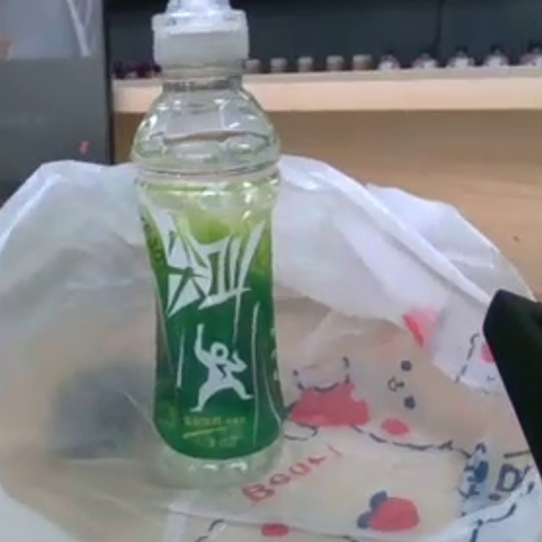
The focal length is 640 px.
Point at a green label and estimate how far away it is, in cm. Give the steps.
Location: (219, 383)
Endpoints: (158, 323), (273, 319)
Span in pixels = √((273 − 158)² + (323 − 319)²) = 115 px
Physical span ≈ 5.8 cm
Distance = focal length × physical span ÷ span in pixels = 640 × 5.8 ÷ 115 = 32.3 cm
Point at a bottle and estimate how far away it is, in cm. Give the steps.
Location: (205, 153)
Endpoints: (147, 239), (271, 237)
Span in pixels = √((271 − 147)² + (239 − 237)²) = 124 px
Physical span ≈ 5.9 cm
Distance = focal length × physical span ÷ span in pixels = 640 × 5.9 ÷ 124 = 30.5 cm
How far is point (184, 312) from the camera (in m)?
0.31
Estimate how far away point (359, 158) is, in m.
0.56
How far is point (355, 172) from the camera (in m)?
0.56
